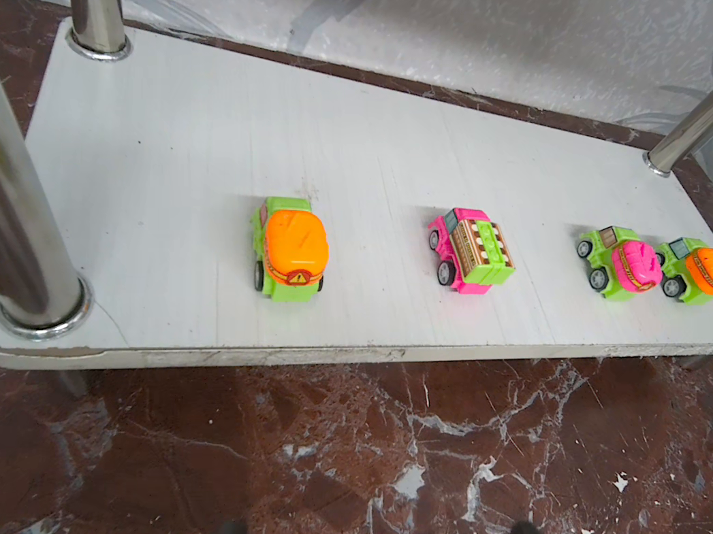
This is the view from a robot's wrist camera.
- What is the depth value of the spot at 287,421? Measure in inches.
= 10.0
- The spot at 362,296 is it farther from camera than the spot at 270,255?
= yep
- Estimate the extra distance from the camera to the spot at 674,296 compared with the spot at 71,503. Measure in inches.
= 4.4
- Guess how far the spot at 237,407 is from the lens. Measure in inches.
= 9.8
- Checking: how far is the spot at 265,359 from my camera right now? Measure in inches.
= 8.2
